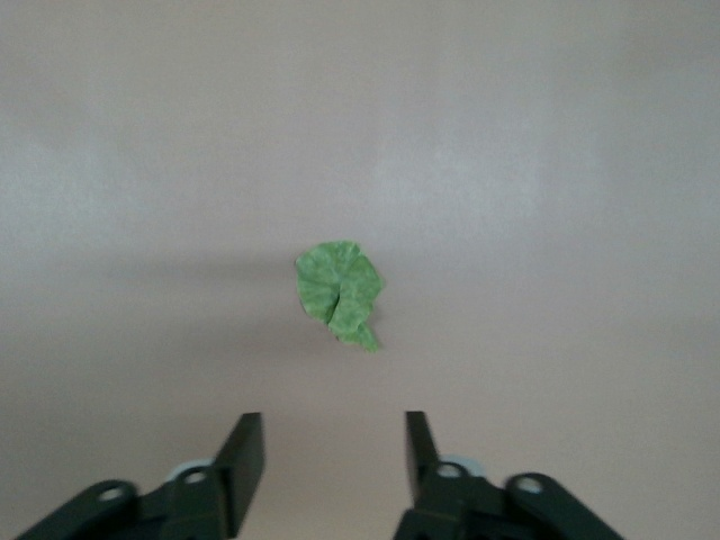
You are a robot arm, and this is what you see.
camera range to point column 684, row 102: 0.504 meters
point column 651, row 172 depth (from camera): 0.514 meters
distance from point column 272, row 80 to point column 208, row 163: 0.127 meters
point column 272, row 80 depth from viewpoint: 0.518 meters
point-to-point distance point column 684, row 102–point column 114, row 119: 0.682 meters
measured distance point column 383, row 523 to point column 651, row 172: 0.556 meters
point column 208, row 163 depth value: 0.531 meters
